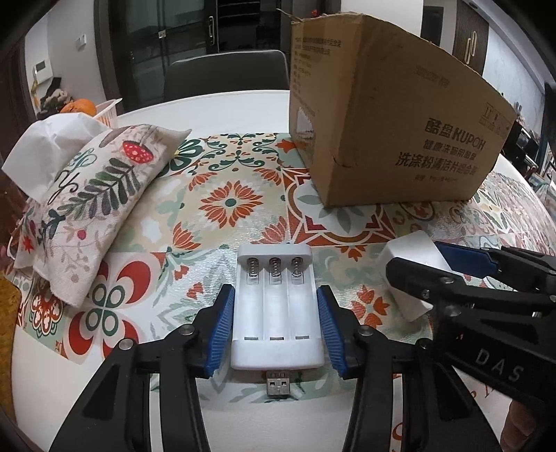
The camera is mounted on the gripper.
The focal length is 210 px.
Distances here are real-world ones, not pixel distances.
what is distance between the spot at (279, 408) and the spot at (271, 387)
about 1.4 centimetres
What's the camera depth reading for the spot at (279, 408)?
about 8.5 centimetres
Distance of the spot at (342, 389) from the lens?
about 9.0 centimetres
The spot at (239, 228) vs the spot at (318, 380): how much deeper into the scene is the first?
about 6.3 centimetres
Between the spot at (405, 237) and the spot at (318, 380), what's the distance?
about 10.5 centimetres
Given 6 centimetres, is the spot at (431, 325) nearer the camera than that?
no
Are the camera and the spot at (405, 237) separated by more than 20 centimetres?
no
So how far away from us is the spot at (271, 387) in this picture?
about 8.9 centimetres
